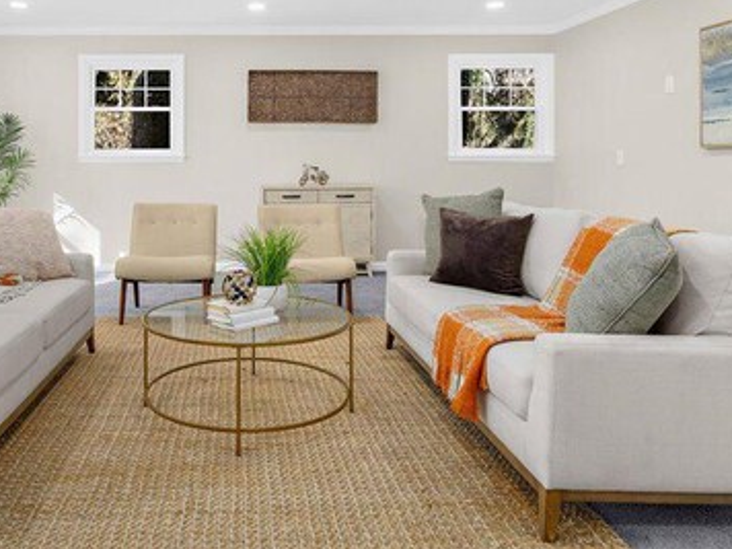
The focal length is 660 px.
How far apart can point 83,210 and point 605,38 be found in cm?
508

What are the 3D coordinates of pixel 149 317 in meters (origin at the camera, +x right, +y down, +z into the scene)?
(-0.98, 0.19, 2.87)

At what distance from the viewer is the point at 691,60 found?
4.97 meters

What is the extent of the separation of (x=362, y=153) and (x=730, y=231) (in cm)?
312

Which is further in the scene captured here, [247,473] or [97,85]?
[97,85]

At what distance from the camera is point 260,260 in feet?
9.73

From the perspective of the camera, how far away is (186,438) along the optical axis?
8.57 ft

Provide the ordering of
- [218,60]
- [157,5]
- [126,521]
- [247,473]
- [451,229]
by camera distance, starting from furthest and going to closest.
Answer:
[218,60]
[157,5]
[451,229]
[247,473]
[126,521]

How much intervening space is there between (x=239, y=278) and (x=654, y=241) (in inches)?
61.3

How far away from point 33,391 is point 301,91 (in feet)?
14.6

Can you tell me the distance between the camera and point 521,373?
2226mm

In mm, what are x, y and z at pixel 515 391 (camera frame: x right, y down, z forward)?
(447, 354, 2243)

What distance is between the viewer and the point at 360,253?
20.8ft

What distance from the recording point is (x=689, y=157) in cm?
510

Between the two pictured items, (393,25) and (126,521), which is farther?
(393,25)

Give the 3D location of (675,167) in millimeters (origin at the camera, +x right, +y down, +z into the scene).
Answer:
(2230, -824, 5248)

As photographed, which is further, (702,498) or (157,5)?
(157,5)

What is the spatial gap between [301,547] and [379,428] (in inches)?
35.5

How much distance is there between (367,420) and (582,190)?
4.32 m

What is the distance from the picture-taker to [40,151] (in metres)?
5.99

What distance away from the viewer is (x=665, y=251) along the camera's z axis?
7.14 feet

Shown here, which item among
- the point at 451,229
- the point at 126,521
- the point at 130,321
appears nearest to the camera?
the point at 126,521

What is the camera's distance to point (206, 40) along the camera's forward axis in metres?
6.13
